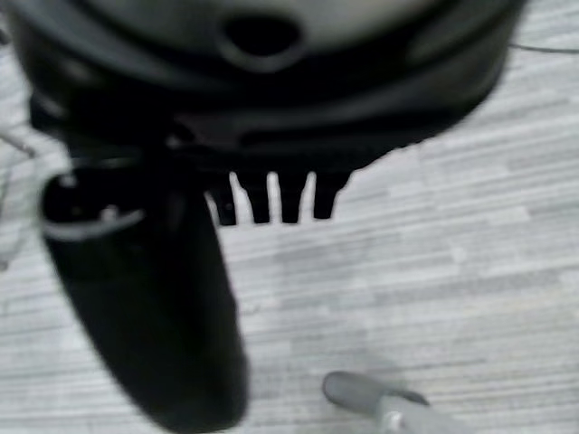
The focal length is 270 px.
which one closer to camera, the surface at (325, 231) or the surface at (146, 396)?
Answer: Between the surface at (325, 231) and the surface at (146, 396), the lens is nearest to the surface at (146, 396).
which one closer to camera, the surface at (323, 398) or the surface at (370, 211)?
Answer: Between the surface at (323, 398) and the surface at (370, 211), the lens is nearest to the surface at (323, 398).
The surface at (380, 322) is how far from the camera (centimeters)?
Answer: The surface at (380, 322) sits 57.2 centimetres from the camera.
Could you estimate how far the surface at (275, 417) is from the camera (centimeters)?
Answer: In this image, the depth of the surface at (275, 417) is roughly 56.4 centimetres.
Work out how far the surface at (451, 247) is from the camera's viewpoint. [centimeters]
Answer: The surface at (451, 247) has a depth from the camera of 58.8 centimetres.
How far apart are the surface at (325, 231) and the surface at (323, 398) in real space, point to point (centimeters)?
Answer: Straight-line distance, the surface at (325, 231) to the surface at (323, 398): 34.4 centimetres.
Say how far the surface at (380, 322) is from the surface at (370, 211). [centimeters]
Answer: The estimated distance from the surface at (370, 211) to the surface at (380, 322) is 24.5 centimetres.
